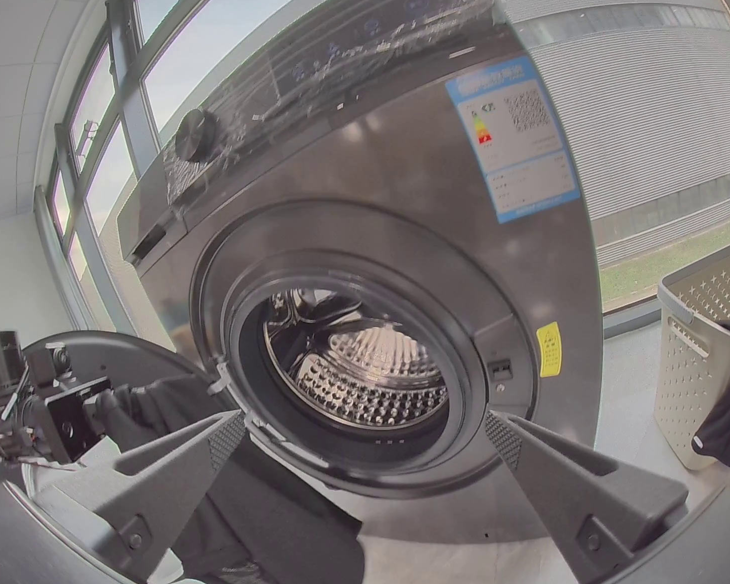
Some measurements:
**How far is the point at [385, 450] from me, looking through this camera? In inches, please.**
14.7 in.

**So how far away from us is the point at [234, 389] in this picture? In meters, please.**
0.386 m.

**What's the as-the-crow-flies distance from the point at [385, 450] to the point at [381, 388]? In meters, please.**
0.167 m.

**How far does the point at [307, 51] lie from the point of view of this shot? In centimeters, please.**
16.2 cm.

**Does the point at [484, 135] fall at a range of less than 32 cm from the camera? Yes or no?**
Yes.

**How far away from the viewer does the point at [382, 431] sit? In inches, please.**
16.2 in.

